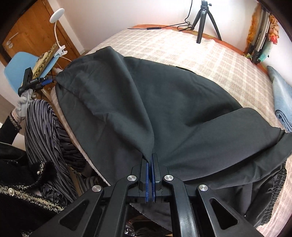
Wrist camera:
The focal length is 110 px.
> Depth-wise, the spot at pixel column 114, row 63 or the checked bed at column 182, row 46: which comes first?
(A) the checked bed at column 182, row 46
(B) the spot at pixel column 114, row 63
(B)
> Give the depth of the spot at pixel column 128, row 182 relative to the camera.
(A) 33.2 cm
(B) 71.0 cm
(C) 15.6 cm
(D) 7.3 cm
(D)
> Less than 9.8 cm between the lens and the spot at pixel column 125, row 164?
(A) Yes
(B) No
(B)
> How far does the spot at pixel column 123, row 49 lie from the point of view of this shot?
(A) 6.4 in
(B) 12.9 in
(B)
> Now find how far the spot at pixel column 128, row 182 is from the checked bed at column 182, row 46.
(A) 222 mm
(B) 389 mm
(B)
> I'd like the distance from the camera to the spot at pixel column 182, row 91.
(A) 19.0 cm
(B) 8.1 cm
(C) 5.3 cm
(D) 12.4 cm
(A)
